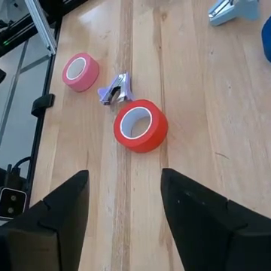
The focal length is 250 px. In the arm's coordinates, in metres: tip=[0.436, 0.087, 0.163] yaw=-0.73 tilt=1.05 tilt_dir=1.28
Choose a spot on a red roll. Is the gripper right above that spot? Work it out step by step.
Red roll: at (141, 124)
Going straight down, the gripper lands at: (219, 231)
Error right in the image ≈ -0.056 m
Error up in the image ≈ 0.127 m
Image right, in the arm's axes = (cos(yaw), sin(yaw)) = (cos(-0.73), sin(-0.73)) = (0.745, -0.667)
Image up, in the arm's axes = (-sin(yaw), cos(yaw)) = (0.667, 0.745)
Move = error right × image right + error up × image up = -0.056 × (0.745, -0.667) + 0.127 × (0.667, 0.745) = (0.043, 0.132) m
Goal = tip + move = (0.436, 0.087) + (0.043, 0.132) = (0.479, 0.219) m
Distance to move = √(0.043² + 0.132²) = 0.139 m
Lined up (within 0.02 m)? 0.139 ≥ 0.02, so no
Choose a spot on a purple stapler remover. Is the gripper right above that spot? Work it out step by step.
Purple stapler remover: at (115, 88)
Going straight down, the gripper lands at: (219, 231)
Error right in the image ≈ -0.085 m
Error up in the image ≈ 0.196 m
Image right, in the arm's axes = (cos(yaw), sin(yaw)) = (cos(-0.73), sin(-0.73)) = (0.745, -0.667)
Image up, in the arm's axes = (-sin(yaw), cos(yaw)) = (0.667, 0.745)
Move = error right × image right + error up × image up = -0.085 × (0.745, -0.667) + 0.196 × (0.667, 0.745) = (0.067, 0.203) m
Goal = tip + move = (0.436, 0.087) + (0.067, 0.203) = (0.503, 0.290) m
Distance to move = √(0.067² + 0.203²) = 0.214 m
Lined up (within 0.02 m)? 0.214 ≥ 0.02, so no
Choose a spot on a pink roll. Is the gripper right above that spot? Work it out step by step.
Pink roll: at (81, 71)
Going straight down, the gripper lands at: (219, 231)
Error right in the image ≈ -0.142 m
Error up in the image ≈ 0.255 m
Image right, in the arm's axes = (cos(yaw), sin(yaw)) = (cos(-0.73), sin(-0.73)) = (0.745, -0.667)
Image up, in the arm's axes = (-sin(yaw), cos(yaw)) = (0.667, 0.745)
Move = error right × image right + error up × image up = -0.142 × (0.745, -0.667) + 0.255 × (0.667, 0.745) = (0.064, 0.285) m
Goal = tip + move = (0.436, 0.087) + (0.064, 0.285) = (0.500, 0.372) m
Distance to move = √(0.064² + 0.285²) = 0.292 m
Lined up (within 0.02 m)? 0.292 ≥ 0.02, so no
